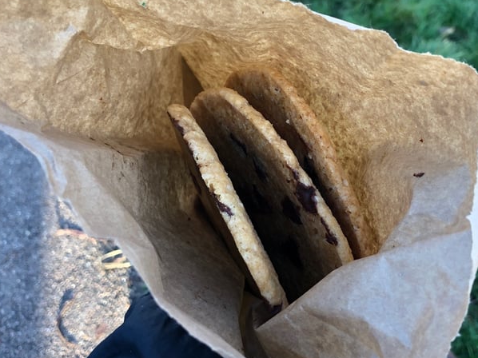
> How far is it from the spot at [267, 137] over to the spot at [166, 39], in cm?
roughly 5.4 cm
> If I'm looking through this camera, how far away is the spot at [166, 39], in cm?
roughly 33.8 cm
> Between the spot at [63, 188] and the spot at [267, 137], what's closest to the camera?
the spot at [63, 188]
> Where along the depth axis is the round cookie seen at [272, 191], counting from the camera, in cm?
roughly 35.8 cm
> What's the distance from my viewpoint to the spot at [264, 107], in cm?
roughly 35.9 cm
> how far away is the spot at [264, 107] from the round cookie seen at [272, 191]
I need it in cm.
roughly 3.4 cm
